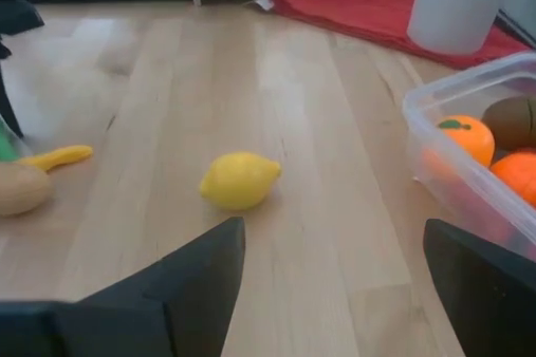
Which half, bottom or top, does the tupperware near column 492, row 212 occupy after the frame is given a three-quarter turn anticlockwise? Answer in JSON.
=> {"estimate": "bottom"}
If the tupperware were shoved straight away from the lemon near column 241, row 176, which way would it slide in the camera's view, left or right? Answer in JSON.
=> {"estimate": "right"}
